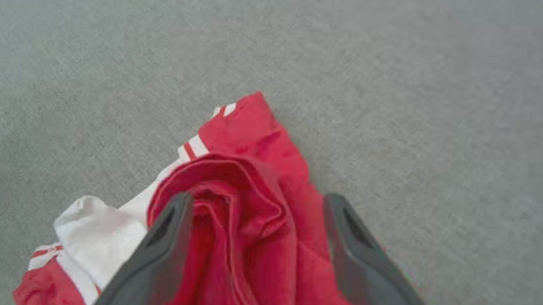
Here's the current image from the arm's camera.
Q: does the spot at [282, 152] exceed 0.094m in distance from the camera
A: Yes
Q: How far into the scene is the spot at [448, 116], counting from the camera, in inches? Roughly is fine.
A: Approximately 8in
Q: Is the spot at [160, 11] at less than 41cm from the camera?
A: Yes
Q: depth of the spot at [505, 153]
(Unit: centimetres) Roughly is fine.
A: Approximately 18cm
